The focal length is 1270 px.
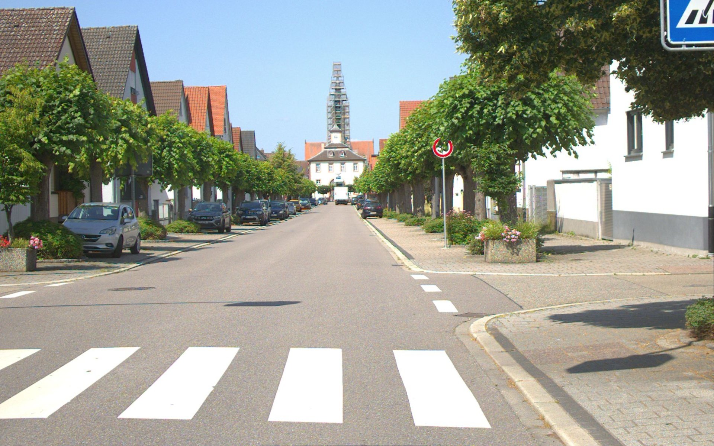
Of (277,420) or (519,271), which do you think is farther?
(519,271)

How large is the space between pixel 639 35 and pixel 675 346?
117 inches

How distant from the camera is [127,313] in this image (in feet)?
55.1

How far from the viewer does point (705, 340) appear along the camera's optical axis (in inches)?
465

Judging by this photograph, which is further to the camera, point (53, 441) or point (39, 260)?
point (39, 260)

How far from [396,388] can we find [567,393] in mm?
1388

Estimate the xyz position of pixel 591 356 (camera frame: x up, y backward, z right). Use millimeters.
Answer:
(-1289, -11928, 2219)

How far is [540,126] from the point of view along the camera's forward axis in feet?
93.1

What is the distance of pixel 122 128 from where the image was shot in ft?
104

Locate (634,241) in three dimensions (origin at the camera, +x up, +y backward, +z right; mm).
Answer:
(-582, -33244, 7307)

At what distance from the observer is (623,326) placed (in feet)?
46.3

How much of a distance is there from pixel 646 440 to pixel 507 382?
107 inches

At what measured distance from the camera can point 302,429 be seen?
8.54m

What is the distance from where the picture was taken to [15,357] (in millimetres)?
12391

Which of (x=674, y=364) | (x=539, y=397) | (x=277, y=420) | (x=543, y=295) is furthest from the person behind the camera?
(x=543, y=295)

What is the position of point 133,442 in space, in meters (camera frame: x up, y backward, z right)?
(-1.40, -7.98, -1.38)

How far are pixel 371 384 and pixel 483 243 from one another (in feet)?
67.7

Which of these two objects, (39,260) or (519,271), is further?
(39,260)

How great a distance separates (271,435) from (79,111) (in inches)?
948

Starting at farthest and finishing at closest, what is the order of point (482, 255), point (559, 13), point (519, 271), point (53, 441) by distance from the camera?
point (482, 255), point (519, 271), point (559, 13), point (53, 441)

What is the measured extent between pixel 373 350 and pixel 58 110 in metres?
20.0

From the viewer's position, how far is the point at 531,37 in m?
12.5

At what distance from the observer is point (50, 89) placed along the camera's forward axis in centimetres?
3139
